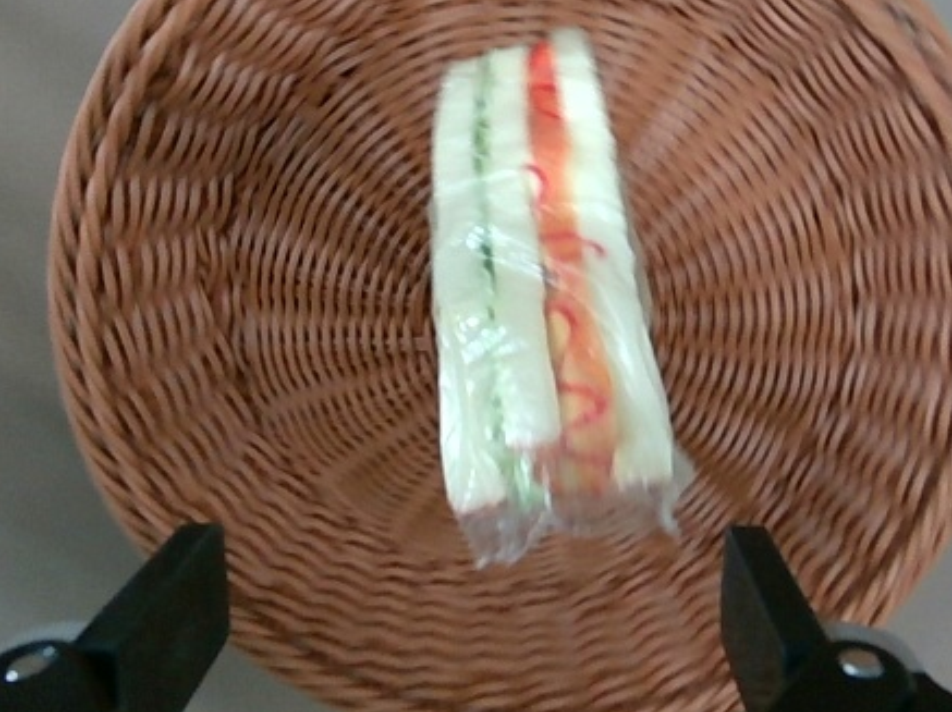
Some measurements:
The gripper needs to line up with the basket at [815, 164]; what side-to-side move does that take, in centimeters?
right by 10.3 cm
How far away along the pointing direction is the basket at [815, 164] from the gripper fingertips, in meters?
0.130 m
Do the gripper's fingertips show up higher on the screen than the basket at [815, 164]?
no
